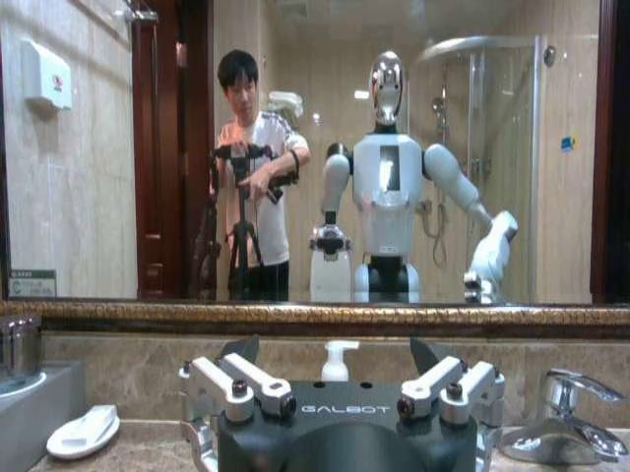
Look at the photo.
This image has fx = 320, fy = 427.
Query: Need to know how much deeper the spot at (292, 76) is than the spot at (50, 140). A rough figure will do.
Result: 77 inches
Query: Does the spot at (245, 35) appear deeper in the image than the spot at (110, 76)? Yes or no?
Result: yes
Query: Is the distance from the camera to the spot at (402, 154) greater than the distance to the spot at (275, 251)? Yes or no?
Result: no
